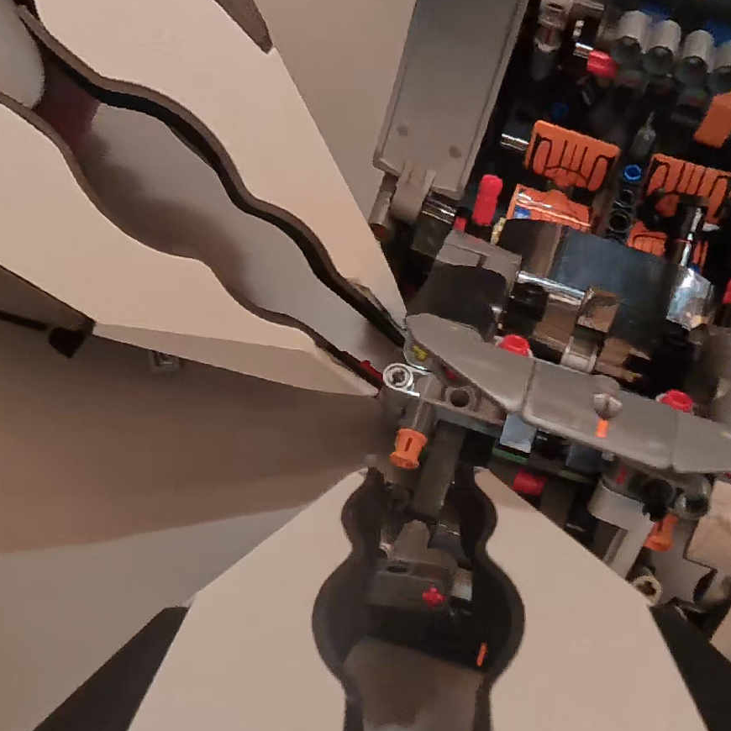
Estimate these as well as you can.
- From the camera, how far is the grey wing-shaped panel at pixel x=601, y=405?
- about 106 mm
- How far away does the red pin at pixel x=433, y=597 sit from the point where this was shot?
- about 133 mm
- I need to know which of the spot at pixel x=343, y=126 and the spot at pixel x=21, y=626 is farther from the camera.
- the spot at pixel x=343, y=126
